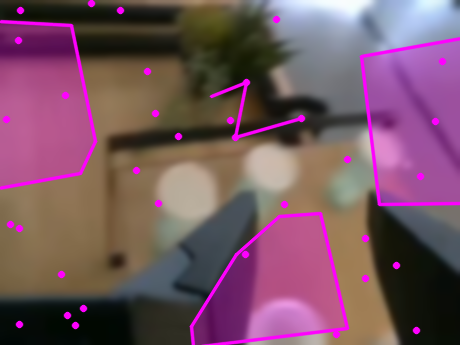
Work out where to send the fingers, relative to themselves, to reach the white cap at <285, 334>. Left 0.3in; down 3.3in; forward 1.5in.
